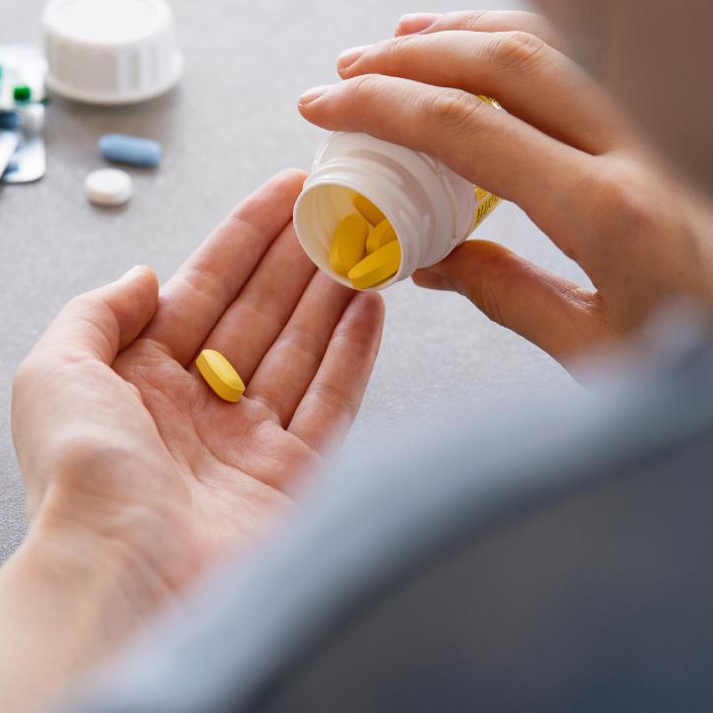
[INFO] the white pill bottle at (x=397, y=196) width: 5.2 cm
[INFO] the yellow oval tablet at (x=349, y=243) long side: 1.8 cm
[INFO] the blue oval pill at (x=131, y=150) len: 2.3 cm
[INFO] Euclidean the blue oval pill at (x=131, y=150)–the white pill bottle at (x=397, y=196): 18.3 cm
